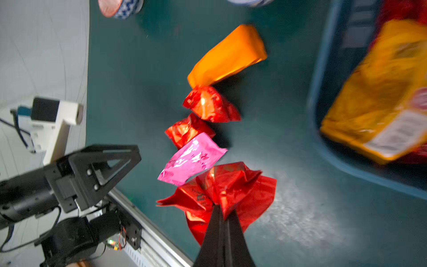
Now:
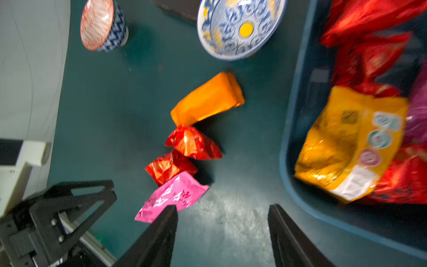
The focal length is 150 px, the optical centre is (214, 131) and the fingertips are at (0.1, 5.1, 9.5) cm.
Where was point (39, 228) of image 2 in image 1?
[77, 175]
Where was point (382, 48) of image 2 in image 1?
out of view
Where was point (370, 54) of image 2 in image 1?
out of view
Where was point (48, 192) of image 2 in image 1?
[84, 149]
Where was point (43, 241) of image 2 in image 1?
[81, 187]
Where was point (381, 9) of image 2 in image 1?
out of view
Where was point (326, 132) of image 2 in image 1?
[370, 75]
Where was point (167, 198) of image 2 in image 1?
[187, 160]
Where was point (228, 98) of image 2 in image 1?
[247, 53]
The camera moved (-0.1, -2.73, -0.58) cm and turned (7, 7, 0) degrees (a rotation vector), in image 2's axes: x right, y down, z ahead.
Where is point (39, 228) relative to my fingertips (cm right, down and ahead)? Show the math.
In image 1: (77, 175)
Lens distortion: small, but non-square pixels can throw off triangulation
Depth by eye ≈ 16.3 cm
Right of the camera ≈ -19.1 cm
Down from the camera ≈ 9.8 cm
Offset = (right, down, depth) − fingertips = (-19.1, 9.8, 16.3) − (0.1, 5.1, 9.5) = (-19.2, 4.7, 6.8) cm
Is that point where the fingertips would close? no
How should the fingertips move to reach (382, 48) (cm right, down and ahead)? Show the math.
In image 1: out of view, so can't triangulate
Depth by eye ≈ 14.5 cm
Right of the camera ≈ 16.4 cm
Down from the camera ≈ -7.6 cm
Offset = (right, down, depth) − fingertips = (16.4, -7.6, 14.5) − (0.1, 5.1, 9.5) = (16.3, -12.7, 5.0) cm
Is that point where the fingertips would close? no
